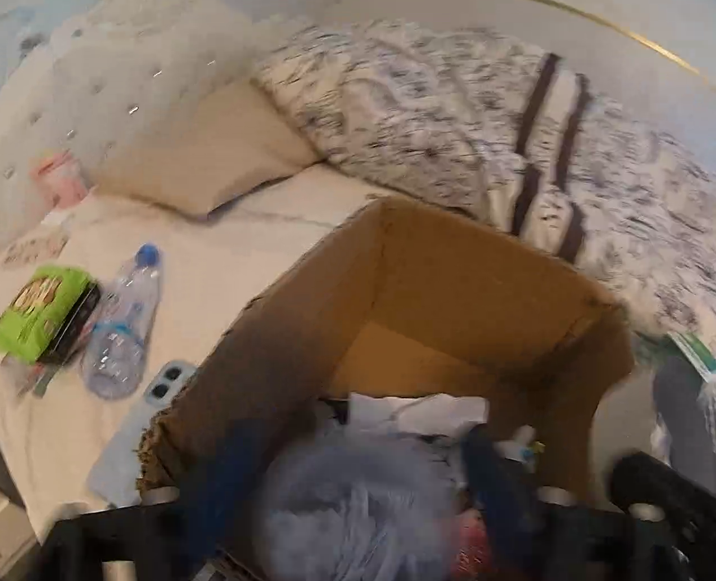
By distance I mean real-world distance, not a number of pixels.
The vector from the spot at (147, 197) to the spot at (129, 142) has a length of 34 cm.
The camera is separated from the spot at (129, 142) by 71 cm.
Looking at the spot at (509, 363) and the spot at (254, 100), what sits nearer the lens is the spot at (509, 363).
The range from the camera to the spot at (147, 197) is 54 cm.
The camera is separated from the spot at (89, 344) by 28 cm.
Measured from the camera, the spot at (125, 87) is 64 cm away.
